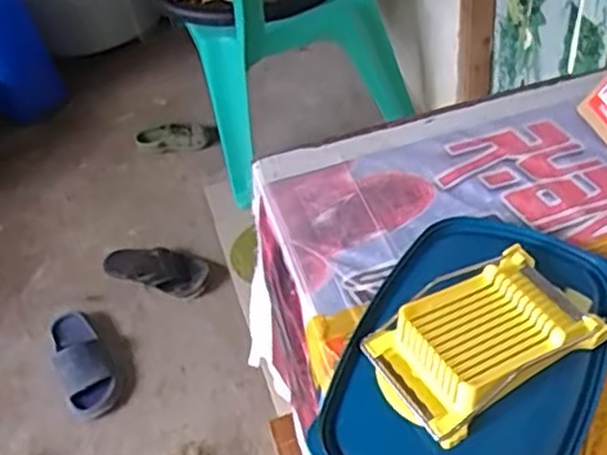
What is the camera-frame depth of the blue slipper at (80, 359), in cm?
149.9
